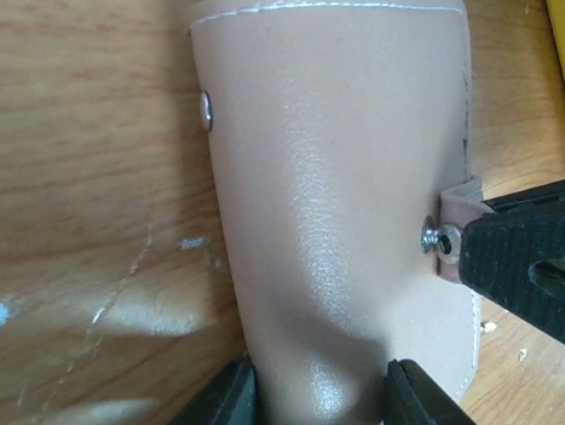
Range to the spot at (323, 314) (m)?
Approx. 0.084 m
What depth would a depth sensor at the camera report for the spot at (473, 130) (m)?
Approx. 0.151 m
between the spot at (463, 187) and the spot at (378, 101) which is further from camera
The spot at (463, 187)
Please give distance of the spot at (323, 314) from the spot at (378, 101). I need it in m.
Approx. 0.040 m
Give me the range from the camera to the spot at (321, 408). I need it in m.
Approx. 0.086 m
